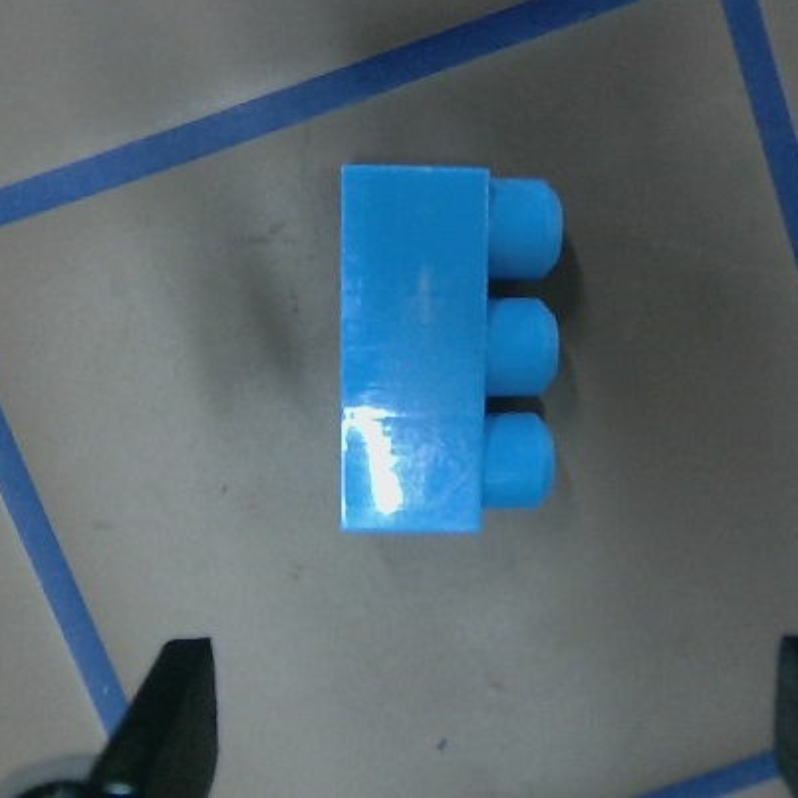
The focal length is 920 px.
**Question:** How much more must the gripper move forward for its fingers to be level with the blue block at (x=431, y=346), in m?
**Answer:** roughly 0.078m

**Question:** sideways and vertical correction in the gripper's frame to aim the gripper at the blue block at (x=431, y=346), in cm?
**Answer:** 1.3cm left, then 4.4cm up

